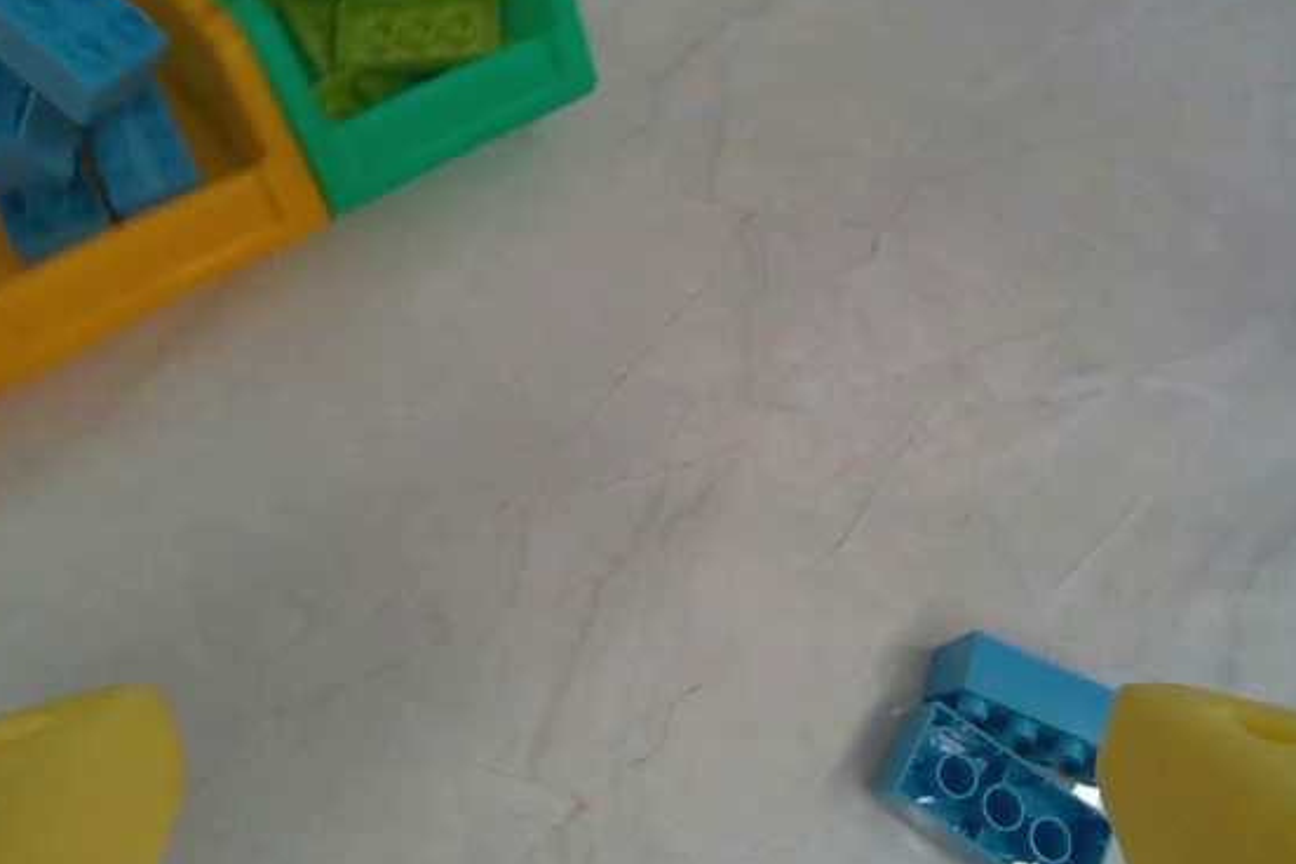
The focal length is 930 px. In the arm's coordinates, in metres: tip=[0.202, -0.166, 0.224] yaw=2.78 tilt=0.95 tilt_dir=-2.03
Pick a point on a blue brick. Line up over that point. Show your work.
Blue brick: at (1003, 818)
Where the gripper would land: (546, 831)
Gap right in the picture ≈ 0.137 m
Gap up in the picture ≈ 0.002 m
Picture right, in the arm's axes = (cos(yaw), sin(yaw)) = (cos(2.78), sin(2.78)) = (-0.935, 0.354)
Picture up, in the arm's axes = (-sin(yaw), cos(yaw)) = (-0.354, -0.935)
Move = gap right × picture right + gap up × picture up = 0.137 × (-0.935, 0.354) + 0.002 × (-0.354, -0.935) = (-0.129, 0.047) m
Target = tip + move = (0.202, -0.166) + (-0.129, 0.047) = (0.073, -0.119) m
Distance to move = √((-0.129)² + 0.047²) = 0.137 m
Lined up before the move (within 0.02 m)? 0.137 ≥ 0.02, so no
